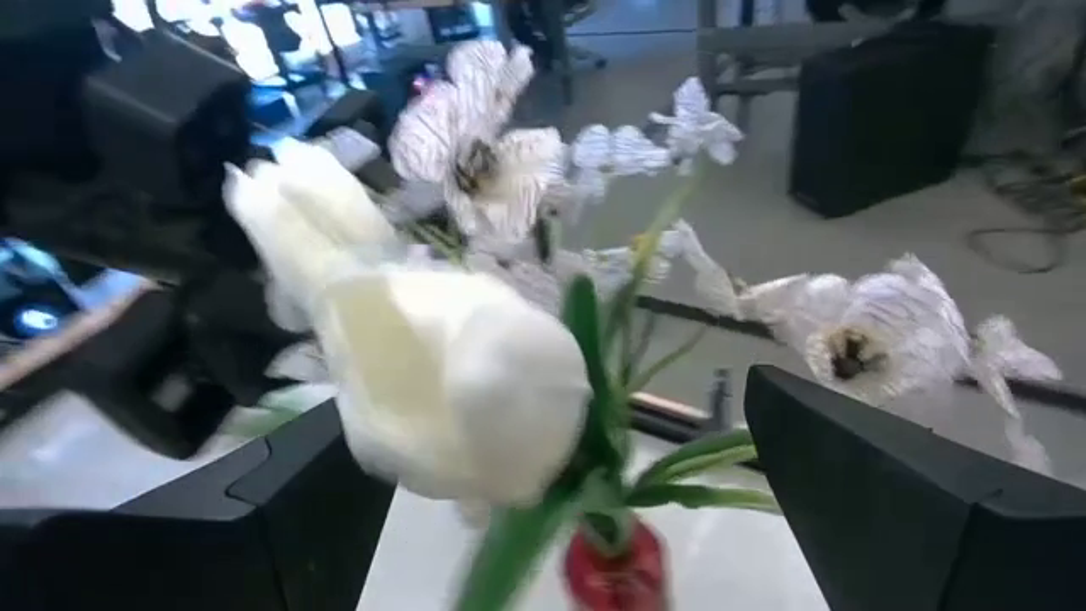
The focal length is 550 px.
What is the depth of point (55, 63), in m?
0.206
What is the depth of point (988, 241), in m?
1.828
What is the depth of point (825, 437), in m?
0.084
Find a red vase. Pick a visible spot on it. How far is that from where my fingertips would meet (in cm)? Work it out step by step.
Where the fingertips would meet: pixel (594, 394), depth ≈ 10.9 cm
Red vase: pixel (620, 582), depth ≈ 25.6 cm
Ahead = object depth − fingertip depth = 25.6 − 10.9 = 14.7 cm
Right of the fingertips ≈ 2.7 cm
Down from the fingertips ≈ 11.4 cm
Distance = √(ahead² + right² + down²) = √(14.7² + 2.7² + 11.4²) = 18.8 cm
